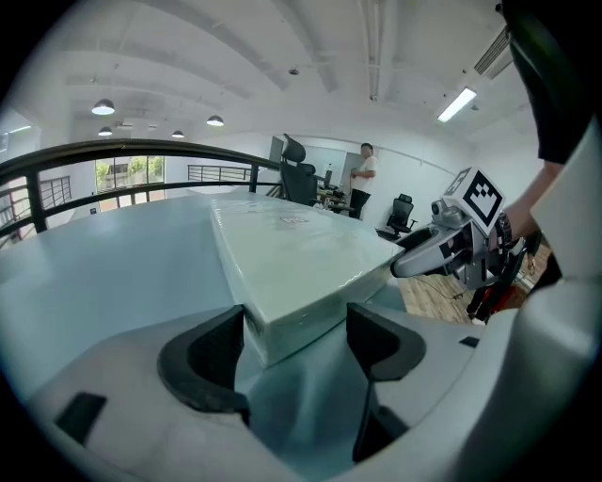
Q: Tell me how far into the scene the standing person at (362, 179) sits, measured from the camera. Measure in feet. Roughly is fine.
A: The depth is 8 ft.
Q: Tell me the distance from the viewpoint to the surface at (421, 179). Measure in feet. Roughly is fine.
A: 9 ft, roughly.
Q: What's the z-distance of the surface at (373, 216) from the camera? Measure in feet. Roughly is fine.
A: Around 12 ft.
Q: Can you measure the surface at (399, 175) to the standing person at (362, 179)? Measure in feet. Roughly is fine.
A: 5 ft
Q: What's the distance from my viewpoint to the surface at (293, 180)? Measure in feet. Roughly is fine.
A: The camera is 3 ft from the surface at (293, 180).
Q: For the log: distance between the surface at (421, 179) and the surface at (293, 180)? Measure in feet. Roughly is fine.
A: I'd say 12 ft.
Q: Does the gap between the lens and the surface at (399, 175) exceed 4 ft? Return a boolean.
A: true
